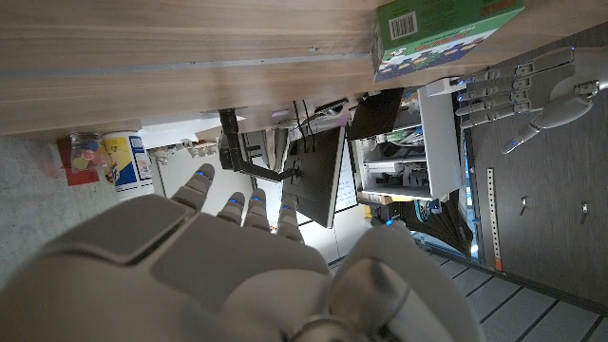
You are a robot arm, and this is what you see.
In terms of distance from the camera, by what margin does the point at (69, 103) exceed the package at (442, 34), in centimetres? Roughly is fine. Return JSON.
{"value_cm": 8}

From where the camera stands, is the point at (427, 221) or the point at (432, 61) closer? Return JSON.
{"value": "point at (432, 61)"}

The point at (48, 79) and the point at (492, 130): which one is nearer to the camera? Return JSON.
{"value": "point at (48, 79)"}

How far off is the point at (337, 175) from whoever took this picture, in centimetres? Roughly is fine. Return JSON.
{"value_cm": 80}

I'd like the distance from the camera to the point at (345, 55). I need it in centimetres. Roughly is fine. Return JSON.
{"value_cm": 41}

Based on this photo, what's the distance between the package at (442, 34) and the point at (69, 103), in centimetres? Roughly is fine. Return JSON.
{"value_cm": 57}

